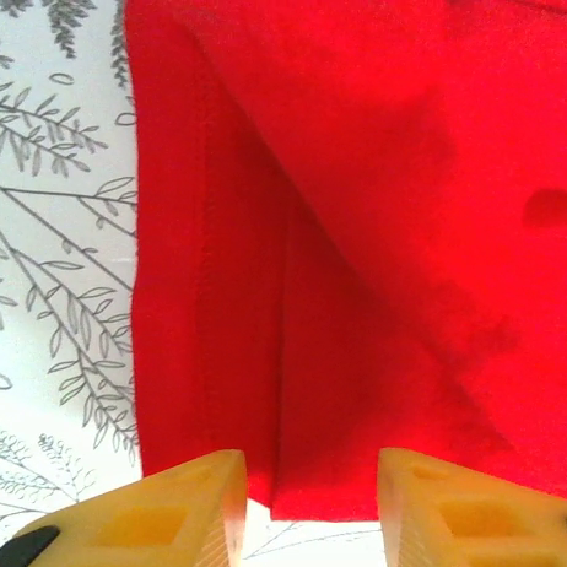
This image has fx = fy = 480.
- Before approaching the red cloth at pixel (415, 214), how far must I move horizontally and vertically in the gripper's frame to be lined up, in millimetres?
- 25 millimeters to the right; 39 millimeters up.
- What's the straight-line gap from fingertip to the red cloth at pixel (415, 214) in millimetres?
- ~63 millimeters.
